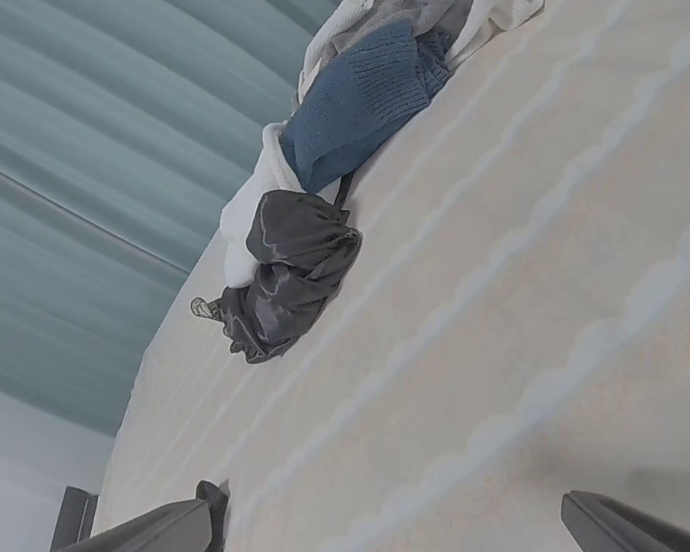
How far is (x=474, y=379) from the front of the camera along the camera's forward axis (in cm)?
16.6

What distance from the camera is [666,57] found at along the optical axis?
149mm

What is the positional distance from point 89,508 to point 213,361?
244.5 cm

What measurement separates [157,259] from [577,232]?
191.2 centimetres

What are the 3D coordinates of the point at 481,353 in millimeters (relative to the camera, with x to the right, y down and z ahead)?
(63, 36, 171)

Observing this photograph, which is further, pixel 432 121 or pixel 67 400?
pixel 67 400

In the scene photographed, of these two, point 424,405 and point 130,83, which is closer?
point 424,405

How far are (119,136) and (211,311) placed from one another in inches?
56.35

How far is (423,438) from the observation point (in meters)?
0.174

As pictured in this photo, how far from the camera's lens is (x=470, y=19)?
12.43 inches

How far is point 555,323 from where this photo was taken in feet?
0.478

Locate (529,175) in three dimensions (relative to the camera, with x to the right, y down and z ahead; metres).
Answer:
(0.102, -0.058, 0.201)

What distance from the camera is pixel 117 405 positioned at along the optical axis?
228.4 centimetres

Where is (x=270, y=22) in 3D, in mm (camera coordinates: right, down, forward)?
(-287, -950, 1315)

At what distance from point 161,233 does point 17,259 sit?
2.714 ft

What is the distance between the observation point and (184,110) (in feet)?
4.758

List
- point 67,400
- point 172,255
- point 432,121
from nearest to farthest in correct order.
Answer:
point 432,121
point 172,255
point 67,400

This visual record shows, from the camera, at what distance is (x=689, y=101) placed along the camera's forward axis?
0.130 meters

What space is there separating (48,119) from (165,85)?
0.542 meters

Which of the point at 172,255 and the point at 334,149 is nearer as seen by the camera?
the point at 334,149

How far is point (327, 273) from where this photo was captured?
12.84 inches

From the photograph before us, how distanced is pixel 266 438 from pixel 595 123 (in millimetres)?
323

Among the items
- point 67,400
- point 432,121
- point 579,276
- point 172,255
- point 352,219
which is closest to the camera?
point 579,276
